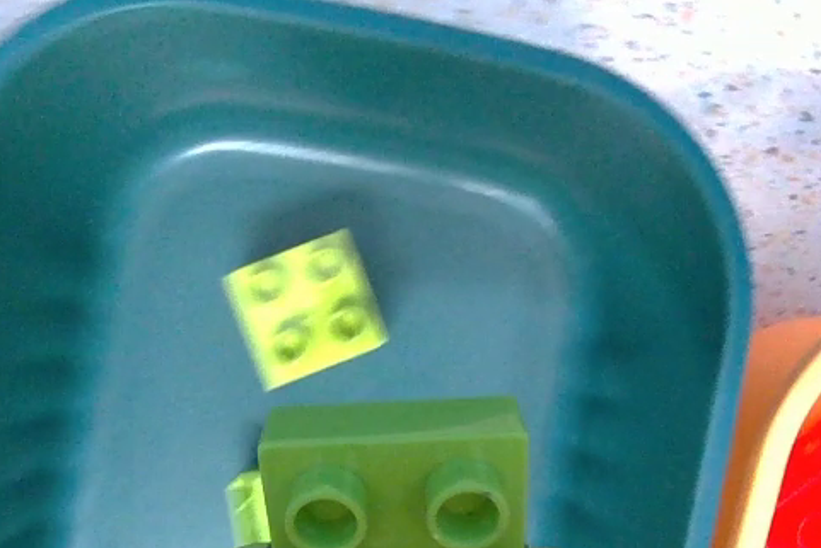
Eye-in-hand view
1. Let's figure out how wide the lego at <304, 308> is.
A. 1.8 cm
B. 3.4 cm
B
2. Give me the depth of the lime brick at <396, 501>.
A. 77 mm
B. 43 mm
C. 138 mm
A
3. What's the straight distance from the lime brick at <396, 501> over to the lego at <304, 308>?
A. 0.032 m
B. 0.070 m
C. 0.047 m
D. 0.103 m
D
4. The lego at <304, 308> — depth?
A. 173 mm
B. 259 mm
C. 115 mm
A
